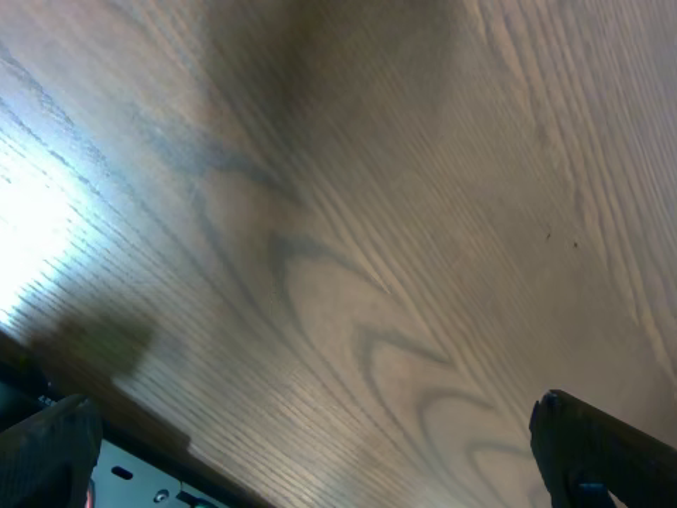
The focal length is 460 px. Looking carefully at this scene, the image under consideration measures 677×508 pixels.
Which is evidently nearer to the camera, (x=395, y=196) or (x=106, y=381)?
(x=106, y=381)

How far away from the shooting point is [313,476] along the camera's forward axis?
15.75 inches

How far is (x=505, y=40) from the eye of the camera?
0.348m

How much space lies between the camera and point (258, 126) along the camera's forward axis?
295mm

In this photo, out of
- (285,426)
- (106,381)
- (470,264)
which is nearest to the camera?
(106,381)

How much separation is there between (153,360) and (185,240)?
0.293 ft

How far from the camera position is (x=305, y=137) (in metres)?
0.310

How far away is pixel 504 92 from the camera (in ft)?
1.184

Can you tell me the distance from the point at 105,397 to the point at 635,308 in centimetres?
52.8

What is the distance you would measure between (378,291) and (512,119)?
174 mm

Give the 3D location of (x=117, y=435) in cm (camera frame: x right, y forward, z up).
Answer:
(-15.5, 31.2, -12.7)

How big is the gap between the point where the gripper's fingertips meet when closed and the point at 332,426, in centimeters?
31.8

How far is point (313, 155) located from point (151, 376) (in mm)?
192

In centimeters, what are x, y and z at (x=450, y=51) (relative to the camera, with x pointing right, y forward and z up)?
(8.0, 33.3, 14.6)

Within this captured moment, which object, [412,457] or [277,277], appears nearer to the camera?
[277,277]

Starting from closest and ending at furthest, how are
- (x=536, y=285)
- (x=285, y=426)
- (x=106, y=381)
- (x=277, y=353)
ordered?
1. (x=106, y=381)
2. (x=277, y=353)
3. (x=285, y=426)
4. (x=536, y=285)

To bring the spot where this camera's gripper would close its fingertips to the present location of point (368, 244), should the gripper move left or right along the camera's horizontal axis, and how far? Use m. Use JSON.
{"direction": "right", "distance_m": 0.028}

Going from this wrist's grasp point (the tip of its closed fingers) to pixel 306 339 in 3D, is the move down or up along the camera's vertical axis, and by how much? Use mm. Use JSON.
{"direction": "down", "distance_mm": 33}

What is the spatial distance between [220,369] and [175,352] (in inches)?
1.44

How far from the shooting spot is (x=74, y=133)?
0.255m

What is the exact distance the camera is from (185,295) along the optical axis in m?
0.309

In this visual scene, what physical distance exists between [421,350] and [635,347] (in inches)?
11.66

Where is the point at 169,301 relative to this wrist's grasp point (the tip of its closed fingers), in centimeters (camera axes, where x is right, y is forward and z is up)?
(-10.9, 21.1, 0.2)

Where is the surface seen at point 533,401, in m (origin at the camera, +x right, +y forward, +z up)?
(0.205, 0.489, -0.155)

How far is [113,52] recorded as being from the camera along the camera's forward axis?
0.252 meters

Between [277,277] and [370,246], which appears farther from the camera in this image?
[370,246]

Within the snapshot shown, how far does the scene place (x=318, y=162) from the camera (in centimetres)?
31.9
